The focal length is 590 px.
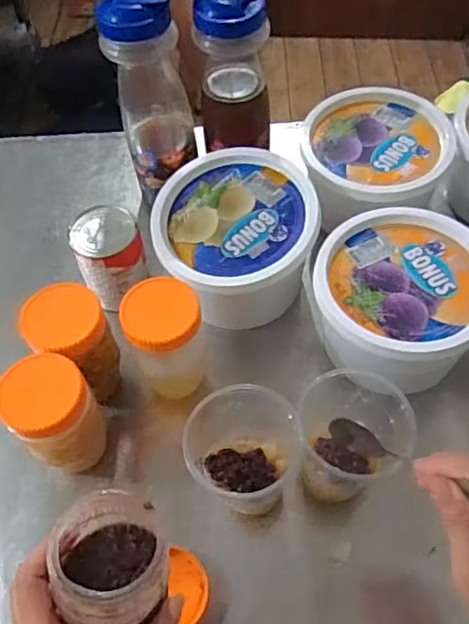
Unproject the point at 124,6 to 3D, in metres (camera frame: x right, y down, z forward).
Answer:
(-0.107, -0.298, 0.582)

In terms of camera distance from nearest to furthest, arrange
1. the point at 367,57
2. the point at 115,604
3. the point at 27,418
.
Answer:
the point at 115,604
the point at 27,418
the point at 367,57

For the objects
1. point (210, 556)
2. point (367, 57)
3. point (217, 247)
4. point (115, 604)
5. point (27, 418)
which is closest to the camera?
point (115, 604)

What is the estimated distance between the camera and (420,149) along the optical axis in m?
0.677

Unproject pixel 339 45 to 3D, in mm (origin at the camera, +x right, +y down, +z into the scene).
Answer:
(460, -1168, 2597)

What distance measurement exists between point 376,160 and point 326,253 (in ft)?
0.540

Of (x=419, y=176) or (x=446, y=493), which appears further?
(x=419, y=176)

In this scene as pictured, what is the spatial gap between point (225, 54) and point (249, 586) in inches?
20.71

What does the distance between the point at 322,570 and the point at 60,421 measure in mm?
271

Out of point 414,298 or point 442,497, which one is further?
point 414,298

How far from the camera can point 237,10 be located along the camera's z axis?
0.596 m

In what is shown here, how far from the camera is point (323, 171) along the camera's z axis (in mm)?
643

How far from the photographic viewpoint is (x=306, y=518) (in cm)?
56.5

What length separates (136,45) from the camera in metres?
0.620

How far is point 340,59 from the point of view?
8.337ft

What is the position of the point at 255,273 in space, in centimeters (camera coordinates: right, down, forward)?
(2.1, -3.8, 58.8)

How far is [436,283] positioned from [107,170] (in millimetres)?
497

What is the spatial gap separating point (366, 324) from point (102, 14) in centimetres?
39.4

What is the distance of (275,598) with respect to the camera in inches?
20.62

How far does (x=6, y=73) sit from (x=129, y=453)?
2.339 meters

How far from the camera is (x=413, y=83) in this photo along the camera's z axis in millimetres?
2480

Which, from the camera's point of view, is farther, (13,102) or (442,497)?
(13,102)

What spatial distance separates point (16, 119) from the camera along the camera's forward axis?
257.8 cm
